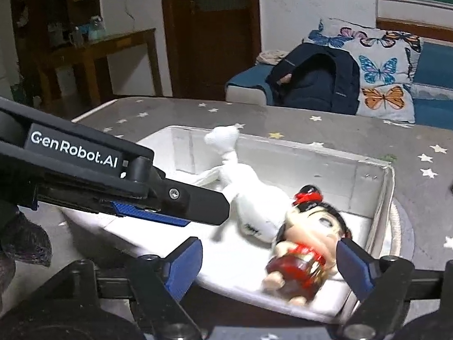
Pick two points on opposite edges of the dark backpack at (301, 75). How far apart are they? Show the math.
Real size ≈ 38.4 cm
Edges: (270, 72), (359, 82)
Apparent size = √((359 - 270)² + (82 - 72)²) = 90 px
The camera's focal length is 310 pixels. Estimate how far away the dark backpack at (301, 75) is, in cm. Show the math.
Depth = focal length × real size / apparent size = 310 × 38.4 / 90 = 132.3 cm
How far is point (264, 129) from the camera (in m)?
0.531
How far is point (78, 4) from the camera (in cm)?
247.4
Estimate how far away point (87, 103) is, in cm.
306.4
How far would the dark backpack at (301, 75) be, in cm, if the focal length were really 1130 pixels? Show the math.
Depth = focal length × real size / apparent size = 1130 × 38.4 / 90 = 482.1 cm
